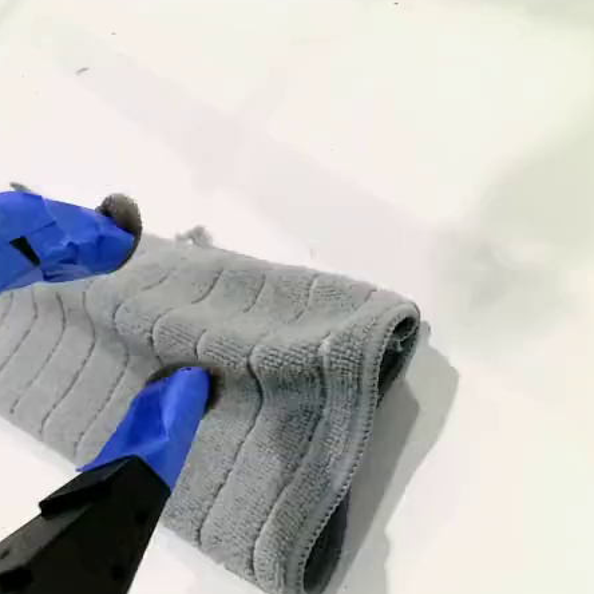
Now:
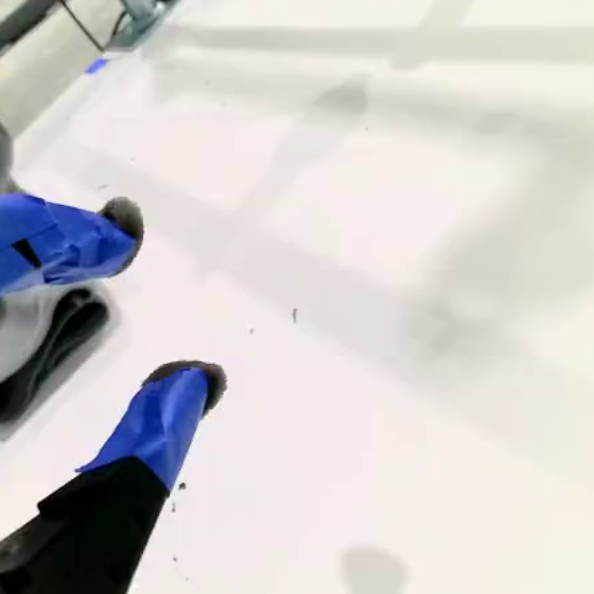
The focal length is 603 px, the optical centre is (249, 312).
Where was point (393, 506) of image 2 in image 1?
[425, 484]
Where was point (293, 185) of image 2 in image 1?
[305, 78]
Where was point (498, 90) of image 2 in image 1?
out of view
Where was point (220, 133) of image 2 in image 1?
[214, 4]
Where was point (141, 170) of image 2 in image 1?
[123, 52]
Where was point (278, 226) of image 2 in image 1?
[288, 132]
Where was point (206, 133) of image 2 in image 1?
[198, 4]
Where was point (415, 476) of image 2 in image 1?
[451, 453]
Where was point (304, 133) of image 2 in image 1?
[317, 7]
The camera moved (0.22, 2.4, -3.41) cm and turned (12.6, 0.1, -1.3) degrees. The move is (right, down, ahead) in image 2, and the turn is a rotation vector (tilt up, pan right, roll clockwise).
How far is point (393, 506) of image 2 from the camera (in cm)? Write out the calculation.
Same point in image 1: (425, 484)
Lens distortion: small
With the camera's turn undone = (425, 484) rotated by (-12.6, -0.1, 1.3) degrees = (435, 644)
Parallax in y = 644 − 506 = 138 px
Pixels from centre = 644 − 312 = 332 px
Depth = (focal length × move down − pixels from centre × move ahead) ÷ parallax = (603 × 2.4 − 332 × (-3.41)) ÷ 138 = (1447.2 − (-1132.12)) ÷ 138 = 2579.32 ÷ 138 = 18.7 cm
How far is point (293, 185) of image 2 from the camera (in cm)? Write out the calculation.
Same point in image 1: (305, 78)
Lens distortion: small
With the camera's turn undone = (305, 78) rotated by (-12.6, -0.1, 1.3) degrees = (304, 222)
Parallax in y = 222 − 185 = 37 px
Pixels from centre = 222 − 312 = -90 px
Depth = (focal length × move down − pixels from centre × move ahead) ÷ parallax = (603 × 2.4 − (-90) × (-3.41)) ÷ 37 = (1447.2 − 306.9) ÷ 37 = 1140.3 ÷ 37 = 30.8 cm
